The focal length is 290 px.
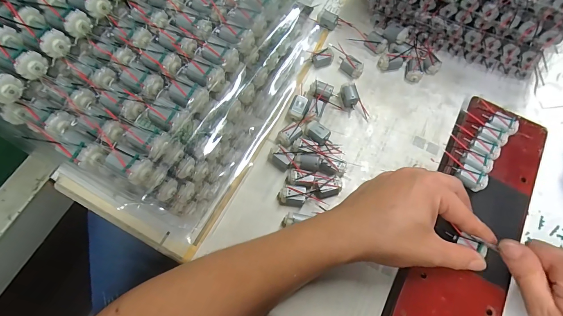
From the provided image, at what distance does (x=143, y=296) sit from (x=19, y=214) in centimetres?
18.5

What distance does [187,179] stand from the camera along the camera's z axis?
0.250 m

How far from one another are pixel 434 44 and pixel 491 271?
0.288 metres

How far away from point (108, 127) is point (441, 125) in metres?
0.350

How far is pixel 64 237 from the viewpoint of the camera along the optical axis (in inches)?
14.74

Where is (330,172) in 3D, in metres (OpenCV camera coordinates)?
(0.053, 0.015, 0.318)

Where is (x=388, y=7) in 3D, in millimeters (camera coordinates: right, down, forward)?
(139, -196, 378)

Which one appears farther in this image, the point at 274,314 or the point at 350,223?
the point at 274,314

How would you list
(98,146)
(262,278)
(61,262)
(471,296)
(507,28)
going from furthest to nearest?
(61,262), (507,28), (471,296), (262,278), (98,146)

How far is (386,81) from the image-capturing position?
376 mm

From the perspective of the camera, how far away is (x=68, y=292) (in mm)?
411

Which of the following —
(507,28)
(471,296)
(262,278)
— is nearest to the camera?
(262,278)

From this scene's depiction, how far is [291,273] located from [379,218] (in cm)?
8.0

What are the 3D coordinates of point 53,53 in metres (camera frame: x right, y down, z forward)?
(-0.166, -0.076, 0.211)

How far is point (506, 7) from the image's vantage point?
12.03 inches

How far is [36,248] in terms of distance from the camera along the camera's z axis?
0.341 meters

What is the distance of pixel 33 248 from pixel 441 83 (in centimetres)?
53.7

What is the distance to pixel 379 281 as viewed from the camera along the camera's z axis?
0.940ft

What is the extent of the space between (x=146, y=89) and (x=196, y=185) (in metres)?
0.095

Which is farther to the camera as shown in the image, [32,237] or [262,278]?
[32,237]

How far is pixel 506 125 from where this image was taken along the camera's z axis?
30.7 centimetres

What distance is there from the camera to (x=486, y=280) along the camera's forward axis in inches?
10.39

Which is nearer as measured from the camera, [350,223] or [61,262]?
[350,223]
